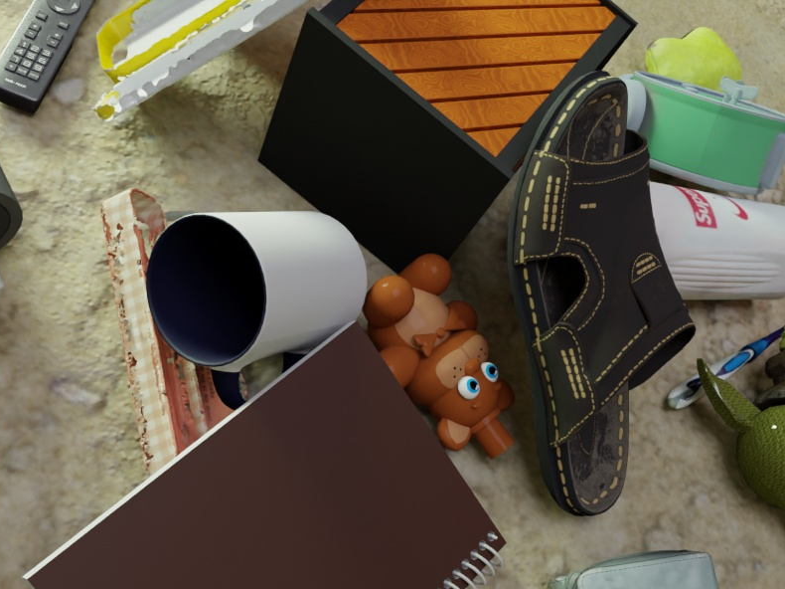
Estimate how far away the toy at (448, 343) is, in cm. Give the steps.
Edge pixels: (393, 274), (494, 458)
Actual size parallel to the image plane ~ 12.9 cm
Apparent size = sqrt((494 - 393)**2 + (458 - 274)**2) = 210 px
Focal length ~ 910 px
Distance from the camera = focal length * actual size / apparent size = 910 * 12.9 / 210 = 55.9 cm
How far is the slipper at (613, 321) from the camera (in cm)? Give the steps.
Edge pixels: (554, 102), (616, 499)
Actual size parallel to the image plane ~ 23.4 cm
Apparent size = sqrt((616 - 554)**2 + (499 - 102)**2) = 402 px
Distance from the camera = focal length * actual size / apparent size = 910 * 23.4 / 402 = 53.0 cm
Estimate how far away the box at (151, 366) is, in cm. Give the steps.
Edge pixels: (137, 188), (188, 447)
Actual size parallel to the image plane ~ 14.9 cm
Apparent size = sqrt((188 - 137)**2 + (447 - 188)**2) = 264 px
Distance from the camera = focal length * actual size / apparent size = 910 * 14.9 / 264 = 51.4 cm
